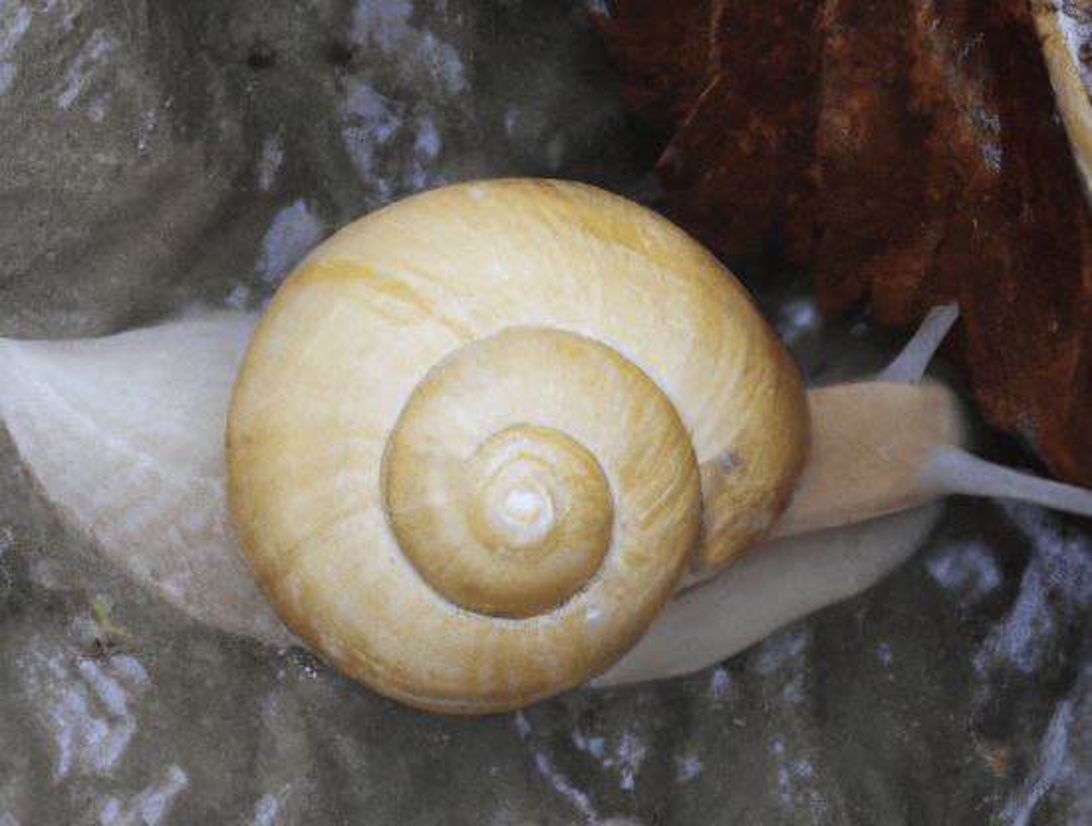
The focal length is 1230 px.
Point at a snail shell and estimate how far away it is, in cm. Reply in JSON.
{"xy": [505, 437], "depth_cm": 4.3}
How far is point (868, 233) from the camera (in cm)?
5.7
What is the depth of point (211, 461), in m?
0.057
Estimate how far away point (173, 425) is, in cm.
5.7
